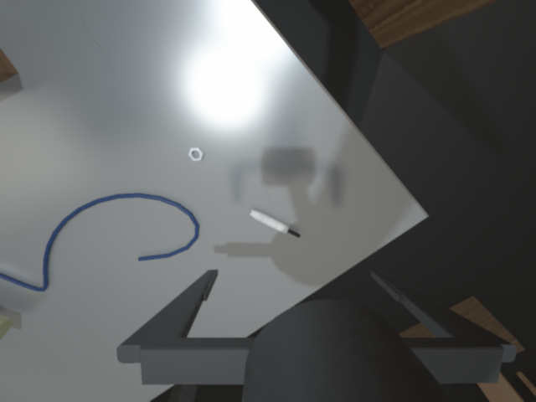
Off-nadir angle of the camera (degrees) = 25
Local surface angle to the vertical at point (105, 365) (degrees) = 90
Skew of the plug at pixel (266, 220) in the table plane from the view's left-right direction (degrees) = 29
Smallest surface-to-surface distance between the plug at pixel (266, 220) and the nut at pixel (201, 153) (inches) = 2.3
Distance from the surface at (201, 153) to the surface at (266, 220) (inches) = 3.0
